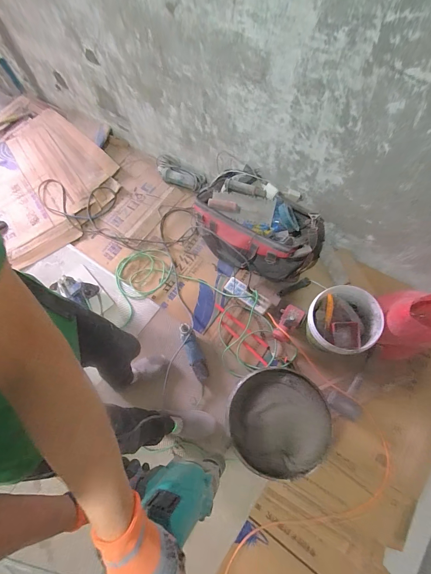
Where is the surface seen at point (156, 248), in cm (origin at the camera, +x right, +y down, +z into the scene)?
(-30.2, -18.9, 143.0)

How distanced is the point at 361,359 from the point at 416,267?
1.386 ft

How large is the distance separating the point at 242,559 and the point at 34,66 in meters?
2.451

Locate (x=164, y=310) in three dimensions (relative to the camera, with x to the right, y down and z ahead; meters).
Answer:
(-0.239, 0.116, 1.285)

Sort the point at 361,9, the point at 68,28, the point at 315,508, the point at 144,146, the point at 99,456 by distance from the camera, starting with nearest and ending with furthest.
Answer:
1. the point at 99,456
2. the point at 361,9
3. the point at 315,508
4. the point at 68,28
5. the point at 144,146

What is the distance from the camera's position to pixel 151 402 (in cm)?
110.3

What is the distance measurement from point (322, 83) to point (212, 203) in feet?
1.690

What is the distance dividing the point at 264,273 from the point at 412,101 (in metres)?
0.728

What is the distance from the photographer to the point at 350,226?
3.810 ft

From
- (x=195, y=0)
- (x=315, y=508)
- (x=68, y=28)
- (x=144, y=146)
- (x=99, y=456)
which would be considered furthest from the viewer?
(x=144, y=146)

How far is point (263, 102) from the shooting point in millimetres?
981

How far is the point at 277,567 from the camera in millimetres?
892

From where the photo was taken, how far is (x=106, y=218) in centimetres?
148.1

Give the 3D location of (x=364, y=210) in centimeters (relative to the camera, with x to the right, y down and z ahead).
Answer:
(55.6, -28.1, 106.5)

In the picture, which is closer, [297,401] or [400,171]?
[297,401]

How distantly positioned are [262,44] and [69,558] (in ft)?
5.999

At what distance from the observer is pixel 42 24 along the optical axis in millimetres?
1295

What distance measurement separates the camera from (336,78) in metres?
0.786

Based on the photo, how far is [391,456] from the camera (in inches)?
38.73

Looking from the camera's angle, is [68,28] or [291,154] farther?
[68,28]

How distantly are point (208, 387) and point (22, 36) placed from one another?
1884mm

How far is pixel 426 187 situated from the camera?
870mm

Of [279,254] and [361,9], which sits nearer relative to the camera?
[361,9]
